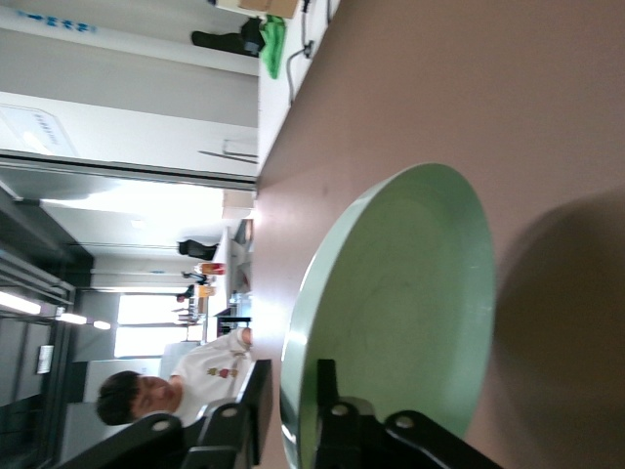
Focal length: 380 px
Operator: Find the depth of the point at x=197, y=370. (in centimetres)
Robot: roughly 164.5 centimetres
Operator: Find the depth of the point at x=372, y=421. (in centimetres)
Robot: roughly 12.0 centimetres
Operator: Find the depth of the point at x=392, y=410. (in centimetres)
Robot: roughly 21.5 centimetres
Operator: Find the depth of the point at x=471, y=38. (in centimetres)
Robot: roughly 28.8 centimetres
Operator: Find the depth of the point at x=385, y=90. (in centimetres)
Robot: roughly 41.9 centimetres
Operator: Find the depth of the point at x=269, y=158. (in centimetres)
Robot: roughly 105.6 centimetres
